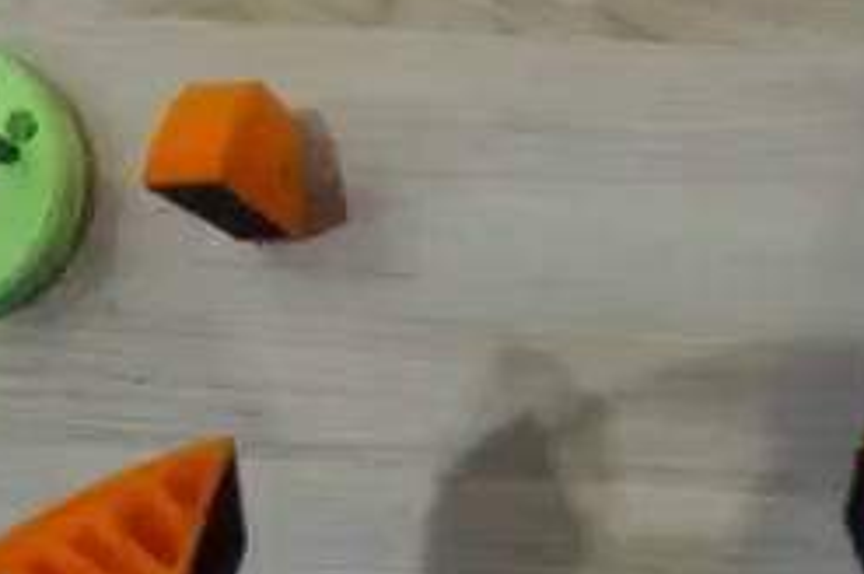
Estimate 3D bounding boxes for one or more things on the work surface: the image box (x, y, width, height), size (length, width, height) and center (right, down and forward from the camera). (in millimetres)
orange block: [143, 80, 172, 162], [37, 23, 87], [-54, -34, 370] mm

